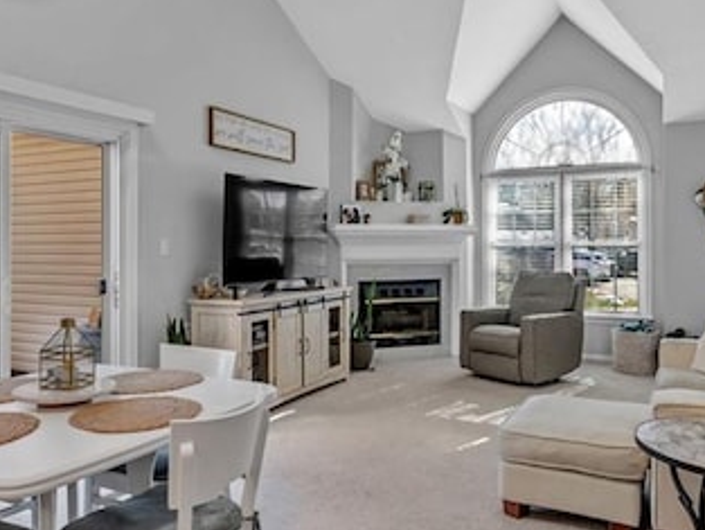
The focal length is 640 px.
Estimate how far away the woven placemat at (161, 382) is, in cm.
233.4
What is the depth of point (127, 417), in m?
1.887
